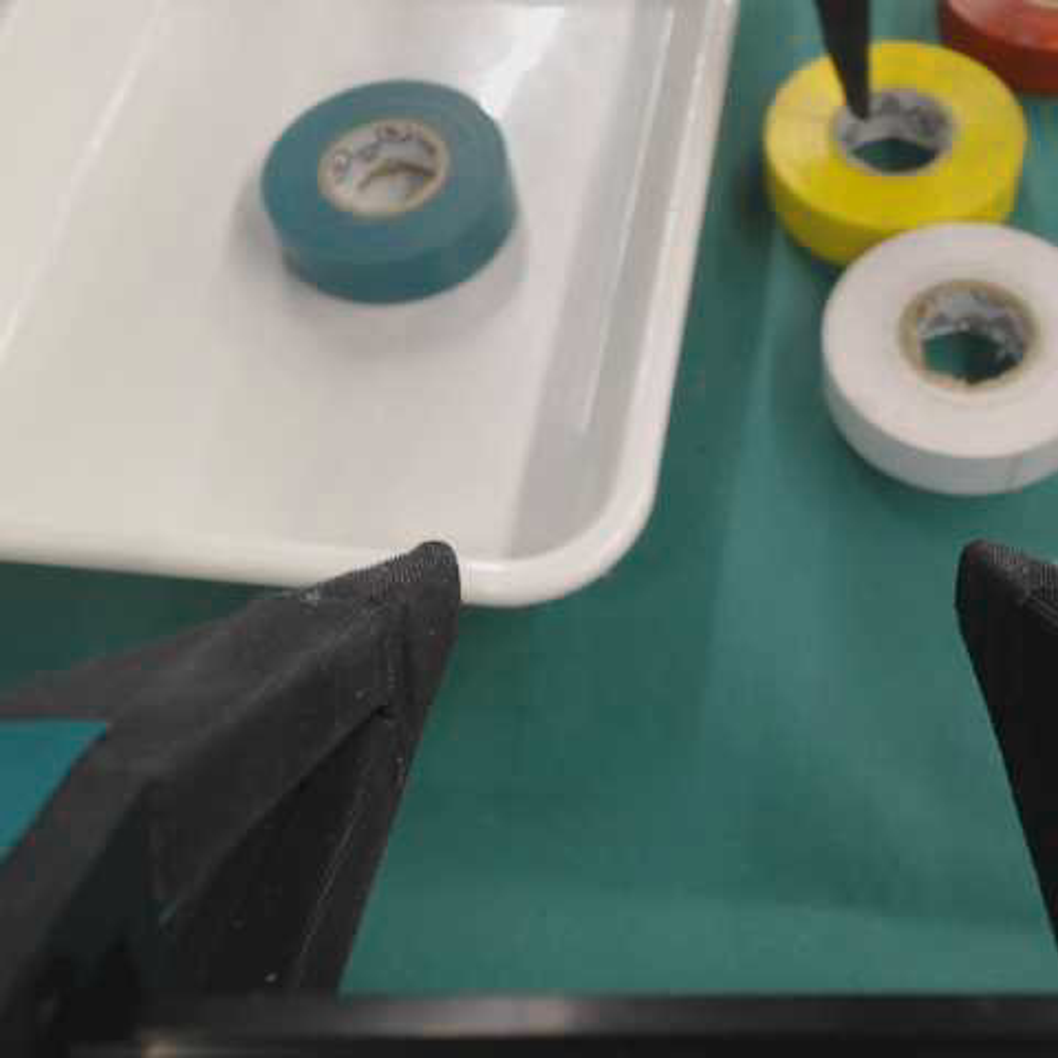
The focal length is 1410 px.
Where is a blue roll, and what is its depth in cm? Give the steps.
Position in the image: (389, 188)
Endpoints: (273, 221), (507, 163)
Size in the image = √((507 - 273)² + (221 - 163)²) = 241 px
Real size ≈ 6.7 cm
Distance = focal length × real size / size in the image = 1410 × 6.7 / 241 = 39.2 cm
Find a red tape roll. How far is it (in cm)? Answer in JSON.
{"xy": [1030, 42], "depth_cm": 41.8}
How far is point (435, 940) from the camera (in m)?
0.315
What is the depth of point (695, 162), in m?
0.379
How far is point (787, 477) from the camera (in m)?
0.371
